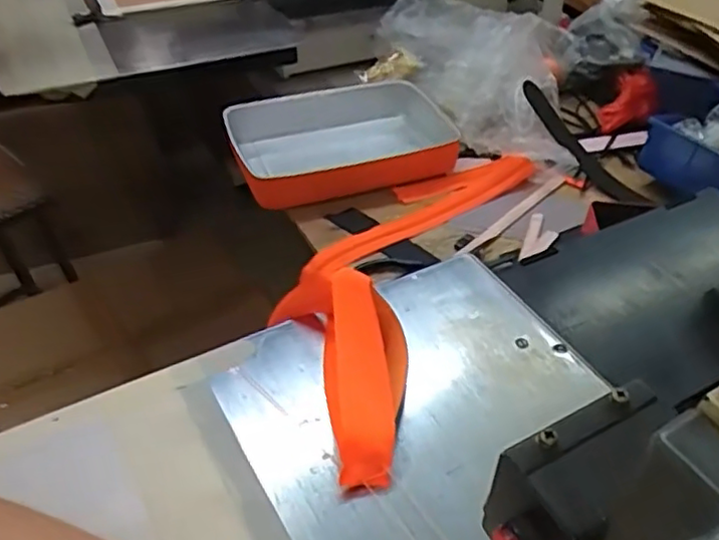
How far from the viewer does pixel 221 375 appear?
1.523 feet

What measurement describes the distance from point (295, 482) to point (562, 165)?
21.88 inches

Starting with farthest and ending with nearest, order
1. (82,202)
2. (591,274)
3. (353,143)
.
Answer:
1. (82,202)
2. (353,143)
3. (591,274)

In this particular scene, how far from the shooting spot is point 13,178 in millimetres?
1272

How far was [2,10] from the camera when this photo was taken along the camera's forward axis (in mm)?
979

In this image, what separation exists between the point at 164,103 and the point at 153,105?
2.3cm

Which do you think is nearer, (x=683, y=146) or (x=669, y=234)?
(x=669, y=234)

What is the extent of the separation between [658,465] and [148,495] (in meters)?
0.332

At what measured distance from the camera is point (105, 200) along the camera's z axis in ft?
5.072

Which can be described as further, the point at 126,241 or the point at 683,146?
the point at 126,241

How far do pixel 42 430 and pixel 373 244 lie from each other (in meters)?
0.377

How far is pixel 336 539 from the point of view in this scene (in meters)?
0.376

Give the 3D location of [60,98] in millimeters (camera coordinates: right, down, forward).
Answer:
(-593, -340, 1388)

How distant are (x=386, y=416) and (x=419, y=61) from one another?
70.0 cm

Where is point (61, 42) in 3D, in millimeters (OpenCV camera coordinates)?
(-388, -297, 917)

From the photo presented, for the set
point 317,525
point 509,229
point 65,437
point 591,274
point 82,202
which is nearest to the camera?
point 317,525

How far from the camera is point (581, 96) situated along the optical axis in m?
0.992

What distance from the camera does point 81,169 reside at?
1.496 metres

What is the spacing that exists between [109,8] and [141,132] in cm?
48.2

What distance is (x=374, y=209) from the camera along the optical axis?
2.507 ft

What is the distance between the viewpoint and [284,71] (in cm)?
108.0

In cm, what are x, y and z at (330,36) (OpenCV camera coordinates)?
(-4.1, -35.6, 102.9)

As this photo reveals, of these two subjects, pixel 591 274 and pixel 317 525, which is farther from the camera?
pixel 591 274
